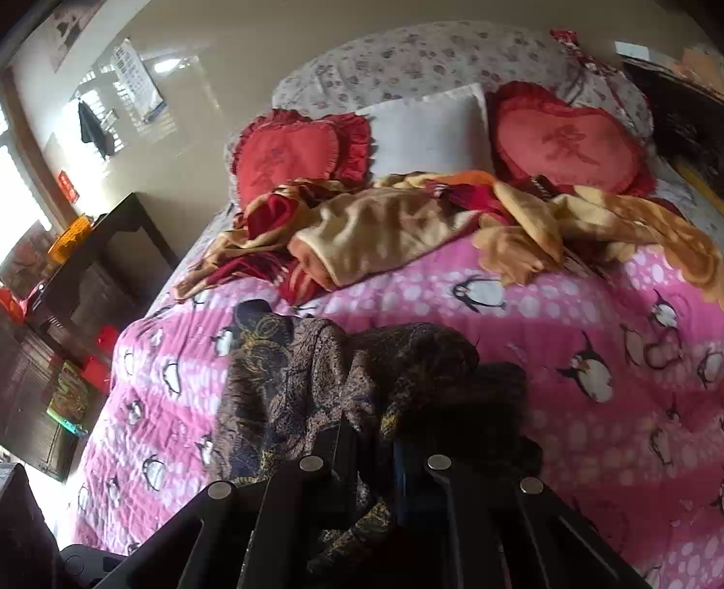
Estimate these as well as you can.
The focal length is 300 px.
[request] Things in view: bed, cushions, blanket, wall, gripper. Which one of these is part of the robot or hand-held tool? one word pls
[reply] Gripper
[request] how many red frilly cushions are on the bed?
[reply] There are two red frilly cushions on the bed.
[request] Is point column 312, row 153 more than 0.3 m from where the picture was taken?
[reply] Yes.
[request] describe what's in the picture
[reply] A black gripper is in front of a crumpled dark patterned cloth on a bed with a pink penguin-print cover, with a rumpled blanket and cushions behind it.
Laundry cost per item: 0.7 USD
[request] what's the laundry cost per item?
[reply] 0.7 USD per item
